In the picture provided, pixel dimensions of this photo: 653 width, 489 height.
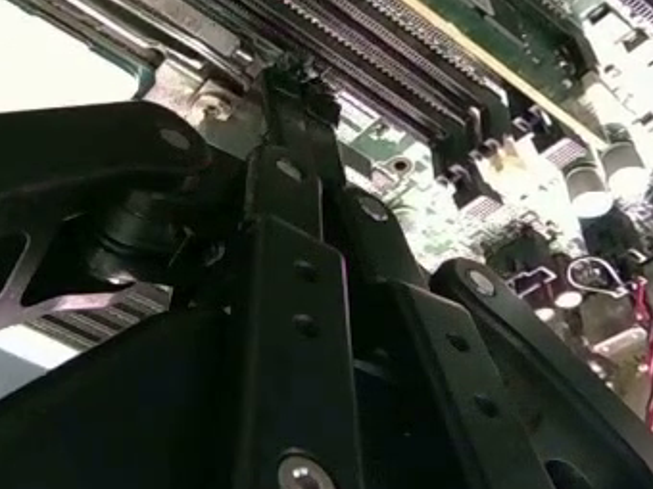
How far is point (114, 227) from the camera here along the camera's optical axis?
10.4 centimetres

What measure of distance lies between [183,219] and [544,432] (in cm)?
5.5

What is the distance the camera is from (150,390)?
7.5cm

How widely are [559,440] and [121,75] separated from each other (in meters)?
0.101

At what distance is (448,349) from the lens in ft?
0.304

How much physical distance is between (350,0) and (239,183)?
0.150 feet

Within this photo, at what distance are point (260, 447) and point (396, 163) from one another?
0.116 metres

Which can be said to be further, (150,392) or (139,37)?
(139,37)

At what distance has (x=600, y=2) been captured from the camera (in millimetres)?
143

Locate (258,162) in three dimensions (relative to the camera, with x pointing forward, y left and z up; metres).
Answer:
(0.116, 0.011, 0.013)

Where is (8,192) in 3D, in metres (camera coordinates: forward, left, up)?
(0.081, 0.036, 0.006)

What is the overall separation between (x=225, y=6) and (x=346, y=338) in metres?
0.081

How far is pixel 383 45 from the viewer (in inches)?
5.75

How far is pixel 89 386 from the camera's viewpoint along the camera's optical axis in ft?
0.236

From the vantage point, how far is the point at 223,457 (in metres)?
0.068

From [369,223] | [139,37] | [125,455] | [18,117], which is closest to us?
[125,455]

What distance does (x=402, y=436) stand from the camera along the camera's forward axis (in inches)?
3.48

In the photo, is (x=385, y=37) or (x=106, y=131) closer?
(x=106, y=131)

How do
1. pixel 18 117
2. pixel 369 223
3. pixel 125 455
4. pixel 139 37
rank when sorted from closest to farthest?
pixel 125 455 < pixel 18 117 < pixel 369 223 < pixel 139 37

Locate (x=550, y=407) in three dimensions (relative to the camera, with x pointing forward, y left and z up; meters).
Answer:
(0.106, -0.029, -0.021)

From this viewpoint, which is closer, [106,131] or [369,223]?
[106,131]

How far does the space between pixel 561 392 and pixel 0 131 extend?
7.9 cm

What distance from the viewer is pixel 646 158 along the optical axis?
17.3cm
